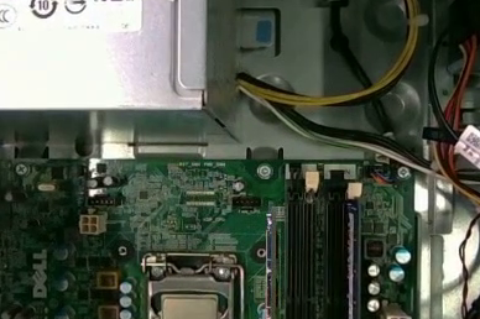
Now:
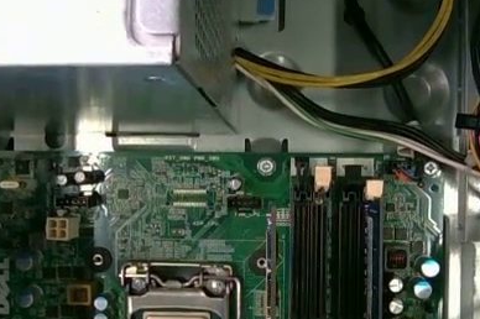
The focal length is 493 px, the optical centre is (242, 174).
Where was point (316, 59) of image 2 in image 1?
[306, 79]
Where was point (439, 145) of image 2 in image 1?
[410, 153]
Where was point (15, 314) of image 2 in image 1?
[52, 297]
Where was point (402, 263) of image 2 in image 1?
[379, 252]
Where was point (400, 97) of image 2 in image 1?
[378, 111]
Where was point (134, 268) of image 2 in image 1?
[153, 258]
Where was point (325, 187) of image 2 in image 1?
[315, 188]
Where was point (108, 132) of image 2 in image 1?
[129, 143]
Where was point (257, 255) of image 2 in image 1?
[258, 246]
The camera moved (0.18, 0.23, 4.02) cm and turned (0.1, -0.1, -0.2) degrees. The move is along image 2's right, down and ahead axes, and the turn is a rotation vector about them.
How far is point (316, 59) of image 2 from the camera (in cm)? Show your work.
In image 1: (306, 79)
Lens distortion: small
With the camera's turn undone = (306, 79) rotated by (-0.1, 0.1, 0.2) degrees = (307, 80)
Shift in y = 80 - 59 = 21 px
Pixels from centre = 80 - 174 = -94 px
Depth = (focal length · move down - pixels from centre · move ahead) / shift = (493 · 0.23 - (-94) · 4.02) / 21 = (113.39 - (-377.88)) / 21 = 491.27 / 21 = 23.4 cm
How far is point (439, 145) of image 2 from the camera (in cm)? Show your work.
In image 1: (410, 153)
Lens distortion: small
With the camera's turn undone = (410, 153) rotated by (-0.1, 0.1, 0.2) degrees = (411, 154)
Shift in x = 411 - 439 = -28 px
Pixels from centre = 411 - 242 = 169 px
Depth = (focal length · move right - pixels from centre · move ahead) / shift = (493 · 0.18 - 169 · 4.02) / (-28) = (88.74 - 679.38) / (-28) = -590.64 / (-28) = 21.1 cm
